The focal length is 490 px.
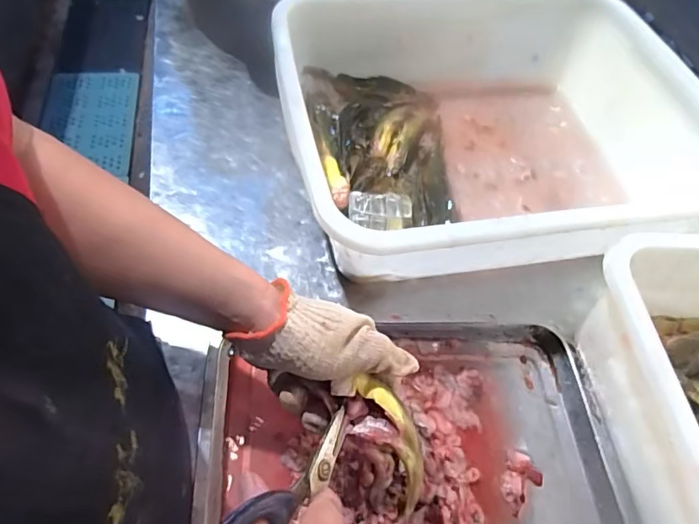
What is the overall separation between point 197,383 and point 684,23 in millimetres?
1836

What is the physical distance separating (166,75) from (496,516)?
0.625m

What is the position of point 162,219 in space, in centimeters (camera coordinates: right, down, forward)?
(-12.9, -2.9, 32.7)

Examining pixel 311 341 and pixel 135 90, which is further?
pixel 135 90

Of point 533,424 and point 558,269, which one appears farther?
point 558,269

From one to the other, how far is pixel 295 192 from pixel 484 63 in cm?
32.3

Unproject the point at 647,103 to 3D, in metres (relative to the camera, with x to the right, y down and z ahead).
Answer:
(0.395, -0.213, 0.666)

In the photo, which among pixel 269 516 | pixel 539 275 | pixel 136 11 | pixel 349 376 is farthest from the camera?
pixel 136 11

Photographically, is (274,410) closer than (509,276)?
Yes

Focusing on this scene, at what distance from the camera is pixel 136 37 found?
176.2cm

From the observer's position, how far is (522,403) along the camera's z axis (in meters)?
0.475

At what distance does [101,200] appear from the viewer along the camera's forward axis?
30.8 cm

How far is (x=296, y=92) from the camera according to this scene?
1.484ft

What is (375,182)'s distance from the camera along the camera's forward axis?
0.554 meters

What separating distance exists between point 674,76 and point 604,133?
0.105m

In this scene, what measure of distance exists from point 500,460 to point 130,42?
1.906 meters

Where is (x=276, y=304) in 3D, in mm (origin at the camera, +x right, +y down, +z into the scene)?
(-49, 27, 324)

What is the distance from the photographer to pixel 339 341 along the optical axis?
0.326 m

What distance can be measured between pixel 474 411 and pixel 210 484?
9.30 inches

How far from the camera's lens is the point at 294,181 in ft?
1.895

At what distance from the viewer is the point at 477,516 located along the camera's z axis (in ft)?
1.370

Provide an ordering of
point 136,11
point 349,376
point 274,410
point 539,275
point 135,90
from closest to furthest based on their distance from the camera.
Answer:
point 349,376 < point 274,410 < point 539,275 < point 135,90 < point 136,11

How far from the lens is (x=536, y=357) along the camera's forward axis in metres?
0.491
